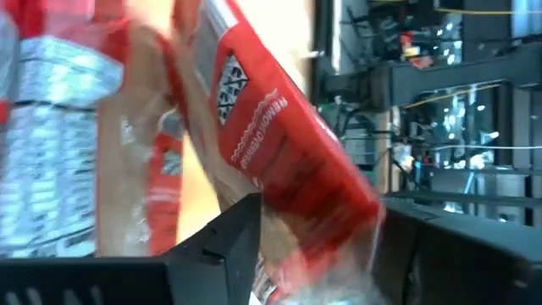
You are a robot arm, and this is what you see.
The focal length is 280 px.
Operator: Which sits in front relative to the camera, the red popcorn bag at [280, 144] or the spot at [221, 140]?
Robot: Pretty sure it's the red popcorn bag at [280, 144].
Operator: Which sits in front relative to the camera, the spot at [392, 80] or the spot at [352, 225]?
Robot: Pretty sure it's the spot at [352, 225].
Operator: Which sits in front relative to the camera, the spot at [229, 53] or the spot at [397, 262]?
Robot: Pretty sure it's the spot at [397, 262].
